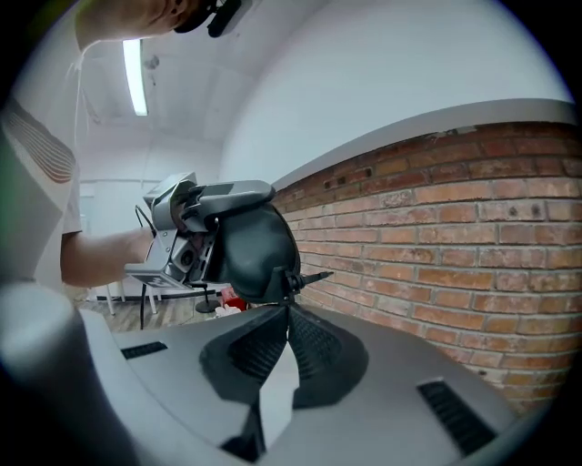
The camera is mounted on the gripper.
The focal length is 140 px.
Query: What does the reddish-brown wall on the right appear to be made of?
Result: Bricks and mortar.
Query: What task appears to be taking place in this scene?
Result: A person appears to be operating a handheld gripper device, although the exact purpose is unclear.
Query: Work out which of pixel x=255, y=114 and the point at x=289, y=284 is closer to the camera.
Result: the point at x=289, y=284
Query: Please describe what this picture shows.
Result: The picture is a wide-angle view past dark, ridged gripper fingers, showing a person in a light-coloured top with a grey and black handheld device in a room with white walls and exposed masonry.
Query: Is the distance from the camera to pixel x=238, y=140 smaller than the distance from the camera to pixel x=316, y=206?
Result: no
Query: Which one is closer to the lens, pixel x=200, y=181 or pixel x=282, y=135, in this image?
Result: pixel x=282, y=135
